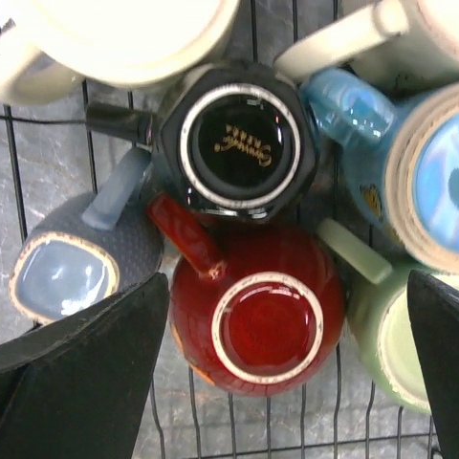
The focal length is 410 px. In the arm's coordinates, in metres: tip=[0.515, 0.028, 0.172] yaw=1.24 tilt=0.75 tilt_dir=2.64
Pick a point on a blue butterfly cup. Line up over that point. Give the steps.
Blue butterfly cup: at (455, 157)
Where the gripper would land: (267, 247)
Error right in the picture ~ 0.074 m
Error up in the picture ~ 0.044 m
Picture right, in the arm's axes = (cos(yaw), sin(yaw)) = (cos(1.24), sin(1.24)) = (0.325, 0.946)
Picture up, in the arm's axes = (-sin(yaw), cos(yaw)) = (-0.946, 0.325)
Move = error right * picture right + error up * picture up = 0.074 * (0.325, 0.946) + 0.044 * (-0.946, 0.325) = (-0.018, 0.084) m
New position = tip + move = (0.515, 0.028) + (-0.018, 0.084) = (0.497, 0.112) m
Distance to move = sqrt((-0.018)**2 + 0.084**2) = 0.086 m
Lined up already (within 0.02 m)? 0.086 >= 0.02, so no
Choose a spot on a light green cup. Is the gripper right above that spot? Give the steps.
Light green cup: at (379, 327)
Where the gripper would land: (267, 247)
Error right in the picture ~ 0.053 m
Error up in the picture ~ -0.039 m
Picture right, in the arm's axes = (cos(yaw), sin(yaw)) = (cos(1.24), sin(1.24)) = (0.325, 0.946)
Picture up, in the arm's axes = (-sin(yaw), cos(yaw)) = (-0.946, 0.325)
Move = error right * picture right + error up * picture up = 0.053 * (0.325, 0.946) + (-0.039) * (-0.946, 0.325) = (0.054, 0.037) m
New position = tip + move = (0.515, 0.028) + (0.054, 0.037) = (0.569, 0.065) m
Distance to move = sqrt(0.054**2 + 0.037**2) = 0.065 m
Lined up (within 0.02 m)? 0.065 >= 0.02, so no
